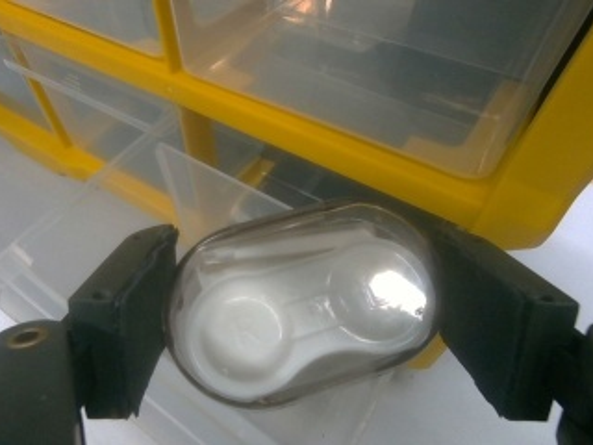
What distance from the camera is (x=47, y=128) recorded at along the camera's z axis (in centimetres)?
26.7

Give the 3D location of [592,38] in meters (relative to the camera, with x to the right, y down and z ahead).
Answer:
(0.056, -0.035, 0.081)

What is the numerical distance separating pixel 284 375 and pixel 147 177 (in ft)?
0.629

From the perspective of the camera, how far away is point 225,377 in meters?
0.077

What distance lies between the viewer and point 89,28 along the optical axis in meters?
0.167

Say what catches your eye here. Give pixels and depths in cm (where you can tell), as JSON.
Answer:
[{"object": "small clear oval case", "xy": [304, 301]}, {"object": "drawer", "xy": [88, 251], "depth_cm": 24.1}]

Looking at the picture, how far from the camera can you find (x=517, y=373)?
0.235 ft

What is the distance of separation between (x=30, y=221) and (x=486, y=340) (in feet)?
0.902

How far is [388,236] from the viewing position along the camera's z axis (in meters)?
0.084

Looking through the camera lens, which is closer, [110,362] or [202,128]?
[110,362]

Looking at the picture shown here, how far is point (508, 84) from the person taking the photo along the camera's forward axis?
0.100 meters

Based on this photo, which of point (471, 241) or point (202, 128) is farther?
point (202, 128)

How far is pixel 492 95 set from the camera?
0.103 metres

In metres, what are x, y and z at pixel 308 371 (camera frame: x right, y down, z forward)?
(0.002, 0.029, 0.078)

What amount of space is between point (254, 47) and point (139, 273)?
9.0 centimetres

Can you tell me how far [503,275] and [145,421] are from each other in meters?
0.176

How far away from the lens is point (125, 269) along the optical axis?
72 millimetres

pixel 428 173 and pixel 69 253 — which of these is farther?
pixel 69 253
